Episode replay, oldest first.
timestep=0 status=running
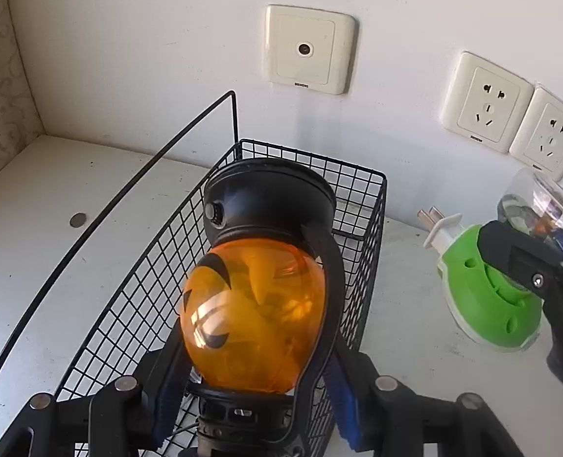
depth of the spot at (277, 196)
Roughly 108 millimeters
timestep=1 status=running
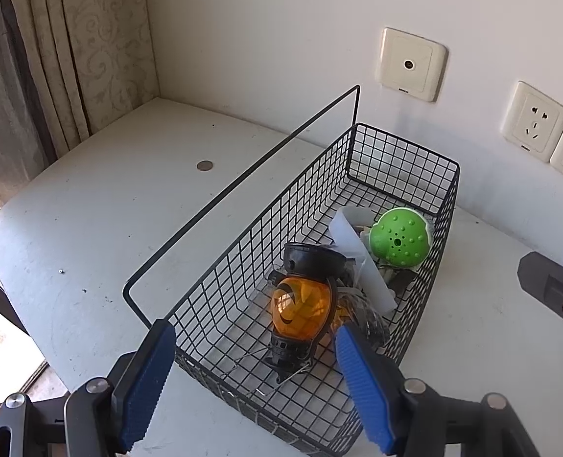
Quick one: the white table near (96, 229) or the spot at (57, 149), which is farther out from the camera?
The spot at (57, 149)
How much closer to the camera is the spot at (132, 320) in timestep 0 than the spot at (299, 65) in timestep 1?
177 millimeters
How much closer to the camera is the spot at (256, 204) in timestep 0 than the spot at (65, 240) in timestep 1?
227 millimeters
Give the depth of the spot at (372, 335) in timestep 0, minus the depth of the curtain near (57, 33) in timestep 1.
-82 millimeters
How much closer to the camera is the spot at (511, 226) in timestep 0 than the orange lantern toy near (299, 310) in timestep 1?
125 millimeters
